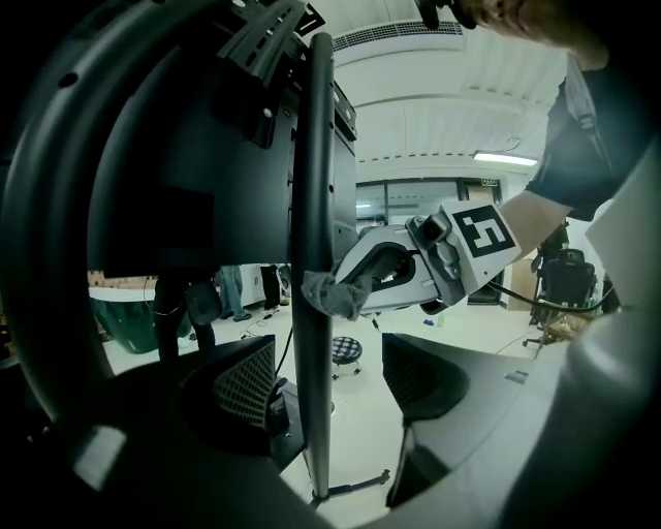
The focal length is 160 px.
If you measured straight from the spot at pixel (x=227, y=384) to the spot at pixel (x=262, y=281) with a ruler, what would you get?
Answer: about 2.83 m
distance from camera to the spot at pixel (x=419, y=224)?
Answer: about 0.15 m
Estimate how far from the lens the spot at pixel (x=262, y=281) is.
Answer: about 2.61 m
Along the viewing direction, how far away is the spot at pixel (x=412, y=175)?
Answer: about 2.94 m
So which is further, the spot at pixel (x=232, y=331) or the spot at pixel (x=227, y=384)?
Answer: the spot at pixel (x=232, y=331)
